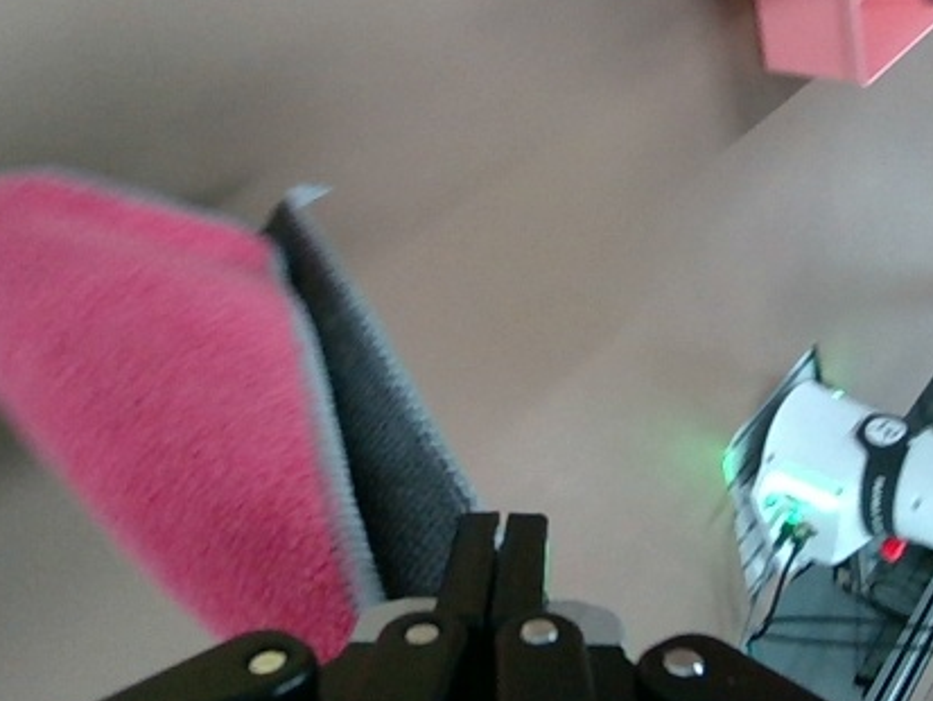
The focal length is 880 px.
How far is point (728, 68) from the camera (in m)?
0.804
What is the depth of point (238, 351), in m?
0.239
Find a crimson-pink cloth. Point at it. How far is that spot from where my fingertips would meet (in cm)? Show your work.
Where the fingertips would meet: pixel (501, 565), depth ≈ 16.4 cm
Crimson-pink cloth: pixel (129, 326), depth ≈ 25.0 cm
Ahead = object depth − fingertip depth = 25.0 − 16.4 = 8.6 cm
Right of the fingertips ≈ -11.2 cm
Down from the fingertips ≈ -3.6 cm
Straight-line distance = √(ahead² + right² + down²) = √(8.6² + (-11.2)² + (-3.6)²) = 14.6 cm
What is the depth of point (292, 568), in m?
0.189
